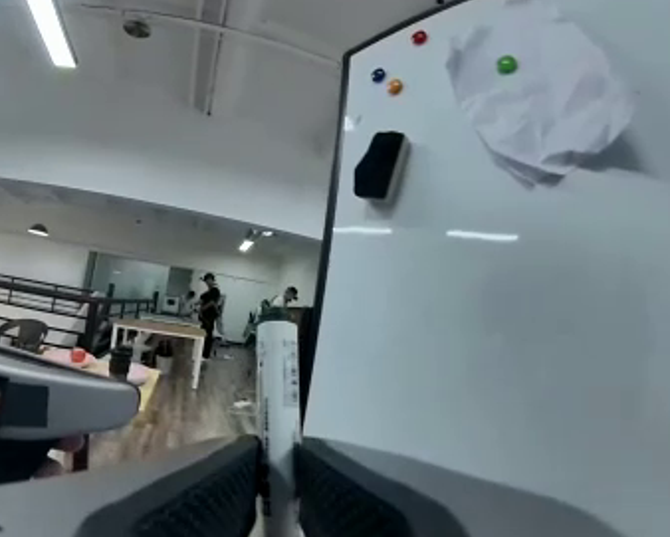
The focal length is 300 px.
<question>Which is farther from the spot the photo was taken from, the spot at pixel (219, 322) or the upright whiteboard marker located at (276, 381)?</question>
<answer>The spot at pixel (219, 322)</answer>
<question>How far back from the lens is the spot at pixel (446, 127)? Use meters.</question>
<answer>Around 0.44 meters</answer>
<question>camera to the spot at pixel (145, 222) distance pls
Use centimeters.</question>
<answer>Around 378 centimeters</answer>
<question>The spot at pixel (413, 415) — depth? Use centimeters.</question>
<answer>Around 38 centimeters</answer>
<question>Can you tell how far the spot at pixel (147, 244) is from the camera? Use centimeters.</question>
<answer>Around 381 centimeters</answer>
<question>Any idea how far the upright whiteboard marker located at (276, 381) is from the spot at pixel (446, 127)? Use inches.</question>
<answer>Around 18 inches</answer>
